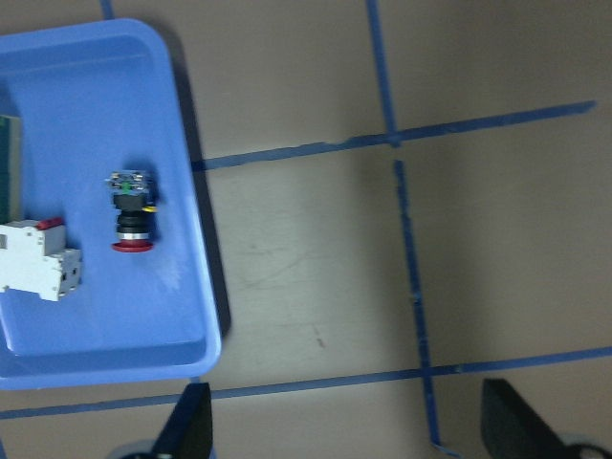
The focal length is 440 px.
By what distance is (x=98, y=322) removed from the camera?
0.46 meters

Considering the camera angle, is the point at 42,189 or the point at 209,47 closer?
the point at 209,47

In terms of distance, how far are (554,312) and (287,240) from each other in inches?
10.77

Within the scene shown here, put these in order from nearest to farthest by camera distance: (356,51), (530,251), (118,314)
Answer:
(356,51) < (530,251) < (118,314)

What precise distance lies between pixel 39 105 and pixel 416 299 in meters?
0.41

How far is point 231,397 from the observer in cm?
47.1

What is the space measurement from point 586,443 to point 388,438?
20.8cm

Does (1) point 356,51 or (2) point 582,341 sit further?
(2) point 582,341

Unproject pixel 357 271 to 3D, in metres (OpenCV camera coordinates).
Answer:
(0.048, 0.039, 0.439)

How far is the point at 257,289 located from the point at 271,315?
3.0cm

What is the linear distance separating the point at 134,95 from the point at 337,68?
0.19m

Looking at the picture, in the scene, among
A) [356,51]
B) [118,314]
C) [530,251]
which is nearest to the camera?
[356,51]

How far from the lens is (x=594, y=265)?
0.43m

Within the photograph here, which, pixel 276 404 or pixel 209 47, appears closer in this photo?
pixel 209 47

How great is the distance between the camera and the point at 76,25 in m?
0.38

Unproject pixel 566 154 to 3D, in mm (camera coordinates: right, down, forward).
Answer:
(239, -71, 410)

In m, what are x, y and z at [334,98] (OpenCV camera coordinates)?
(0.024, -0.122, 0.409)

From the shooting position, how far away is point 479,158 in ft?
1.36

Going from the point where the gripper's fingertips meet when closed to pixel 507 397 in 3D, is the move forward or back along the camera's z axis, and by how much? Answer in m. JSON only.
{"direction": "back", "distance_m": 0.030}

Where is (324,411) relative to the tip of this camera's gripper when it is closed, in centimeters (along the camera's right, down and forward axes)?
(0.5, 13.4, 31.0)

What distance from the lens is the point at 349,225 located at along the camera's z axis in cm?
43.1

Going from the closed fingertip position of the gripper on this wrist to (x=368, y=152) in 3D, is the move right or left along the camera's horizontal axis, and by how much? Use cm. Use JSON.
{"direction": "right", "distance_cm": 4.4}

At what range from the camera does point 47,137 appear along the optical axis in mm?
425

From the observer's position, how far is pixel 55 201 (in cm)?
43.7

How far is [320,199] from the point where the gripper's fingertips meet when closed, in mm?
281

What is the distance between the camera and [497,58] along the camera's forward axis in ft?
1.30

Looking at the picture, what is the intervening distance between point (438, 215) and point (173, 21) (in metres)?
0.30
